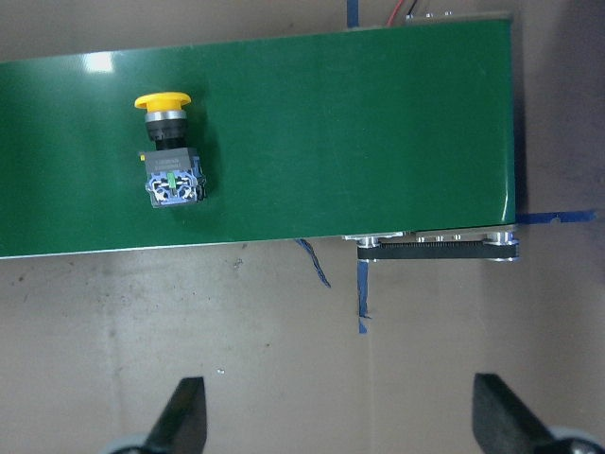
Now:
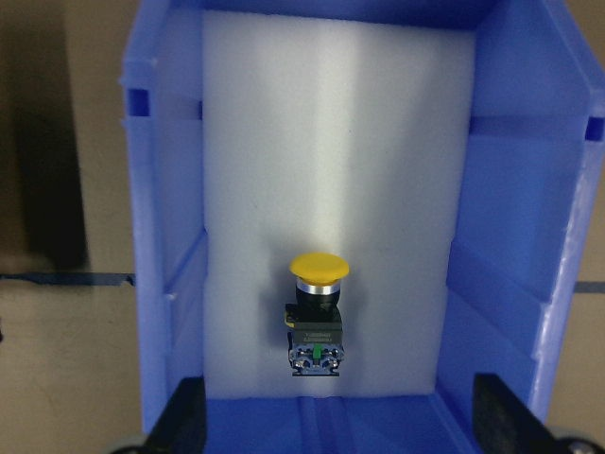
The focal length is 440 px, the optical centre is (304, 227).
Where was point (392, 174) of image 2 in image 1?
out of view
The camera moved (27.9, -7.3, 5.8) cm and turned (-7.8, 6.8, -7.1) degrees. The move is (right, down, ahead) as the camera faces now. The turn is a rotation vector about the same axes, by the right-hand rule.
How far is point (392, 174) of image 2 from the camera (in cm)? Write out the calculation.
Match in image 1: out of view, so can't triangulate
Estimated depth: about 32.6 cm
